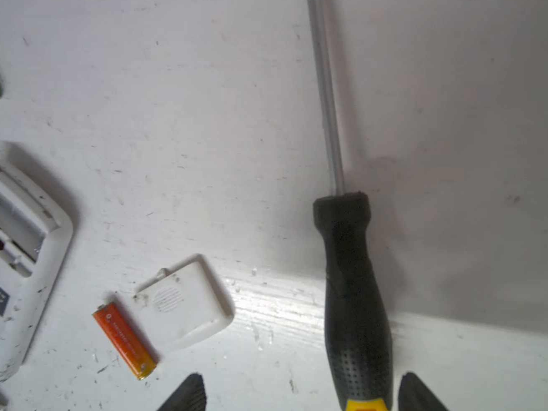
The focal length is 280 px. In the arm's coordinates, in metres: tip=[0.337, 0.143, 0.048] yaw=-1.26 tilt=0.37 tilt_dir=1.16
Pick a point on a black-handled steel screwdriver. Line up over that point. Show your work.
Black-handled steel screwdriver: at (356, 310)
Spot straight below the gripper: (322, 326)
Error right in the picture ≈ 0.017 m
Error up in the picture ≈ 0.020 m
Picture right, in the arm's axes = (cos(yaw), sin(yaw)) = (cos(-1.26), sin(-1.26)) = (0.306, -0.952)
Picture up, in the arm's axes = (-sin(yaw), cos(yaw)) = (0.952, 0.306)
Move = error right × picture right + error up × picture up = 0.017 × (0.306, -0.952) + 0.020 × (0.952, 0.306) = (0.024, -0.010) m
Goal = tip + move = (0.337, 0.143) + (0.024, -0.010) = (0.361, 0.133) m
Distance to move = √(0.024² + (-0.010)²) = 0.026 m
Lined up before moving (within 0.02 m)? 0.026 ≥ 0.02, so no
